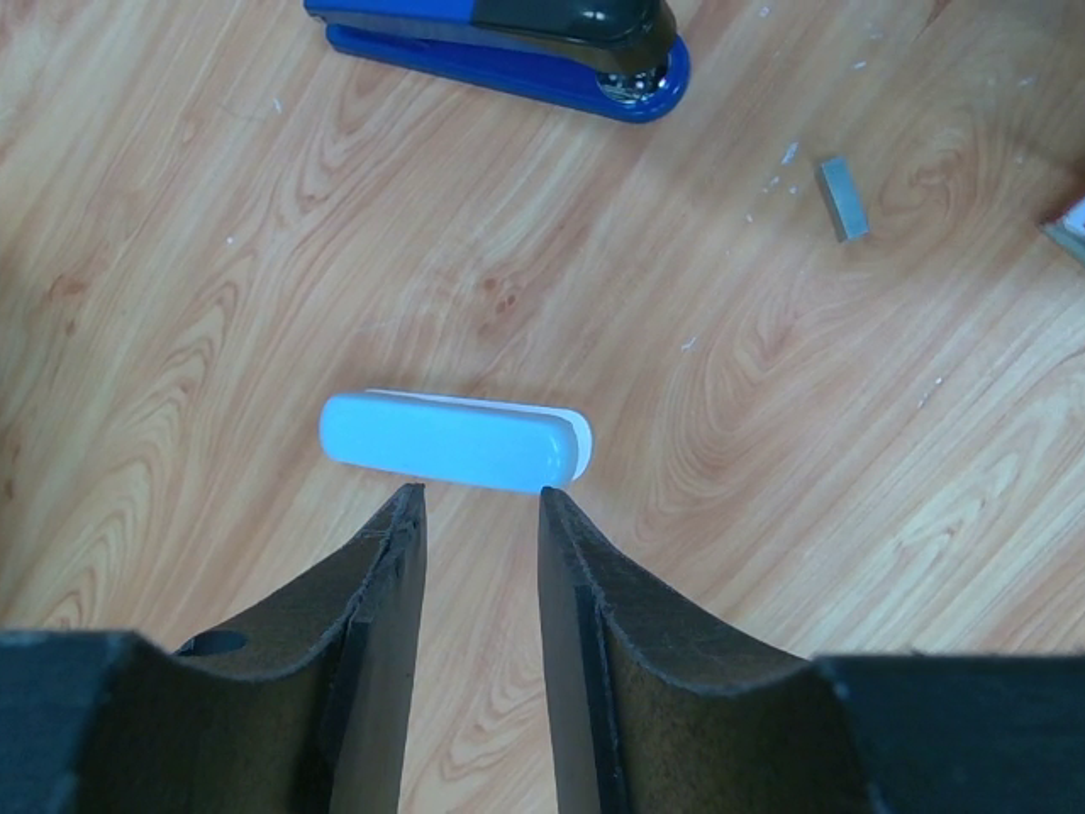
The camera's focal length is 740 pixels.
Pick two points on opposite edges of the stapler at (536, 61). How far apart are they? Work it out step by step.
Physical size ≈ 12.5 cm
Opposite edges: (383, 61), (689, 61)
Size in pixels = 689 - 383 = 306 px
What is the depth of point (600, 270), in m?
0.296
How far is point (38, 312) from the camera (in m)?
0.374
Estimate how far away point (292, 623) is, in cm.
7.9
